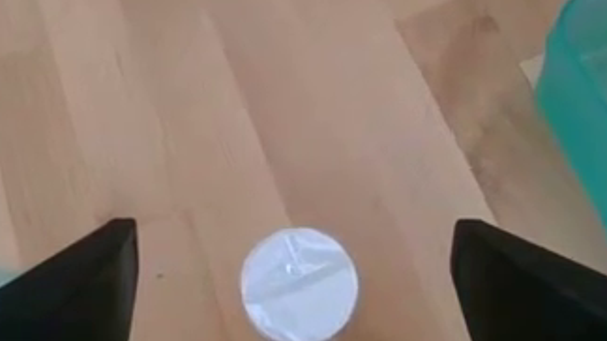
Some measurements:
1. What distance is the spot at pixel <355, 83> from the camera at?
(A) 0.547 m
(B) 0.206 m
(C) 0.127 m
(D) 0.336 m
(D)
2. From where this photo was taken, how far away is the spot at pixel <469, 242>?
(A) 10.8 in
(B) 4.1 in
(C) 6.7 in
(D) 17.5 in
(B)
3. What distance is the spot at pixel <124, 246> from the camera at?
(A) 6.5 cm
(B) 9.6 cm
(B)
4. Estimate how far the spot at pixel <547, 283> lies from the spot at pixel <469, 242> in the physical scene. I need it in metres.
0.022 m
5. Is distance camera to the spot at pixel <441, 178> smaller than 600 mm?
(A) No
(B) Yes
(B)
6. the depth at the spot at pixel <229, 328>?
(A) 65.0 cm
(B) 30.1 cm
(B)
